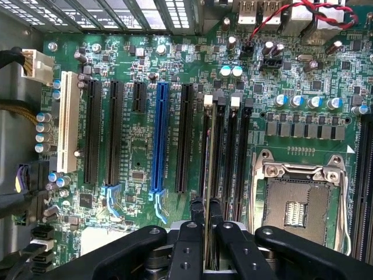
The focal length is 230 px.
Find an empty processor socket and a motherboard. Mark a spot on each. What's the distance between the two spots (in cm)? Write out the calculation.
Empty processor socket: pixel (296, 204), depth ≈ 18.7 cm
Motherboard: pixel (140, 151), depth ≈ 20.1 cm
Difference across the image ≈ 13.7 cm
Depth difference = 20.1 − 18.7 = 1.4 cm
Distance = √(difference across the image² + depth difference²) = √(13.7² + 1.4²) = 13.8 cm
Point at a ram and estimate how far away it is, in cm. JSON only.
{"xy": [207, 151], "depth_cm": 19.1}
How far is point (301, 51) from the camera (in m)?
0.184
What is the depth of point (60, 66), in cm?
20.6
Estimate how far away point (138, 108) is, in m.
0.193
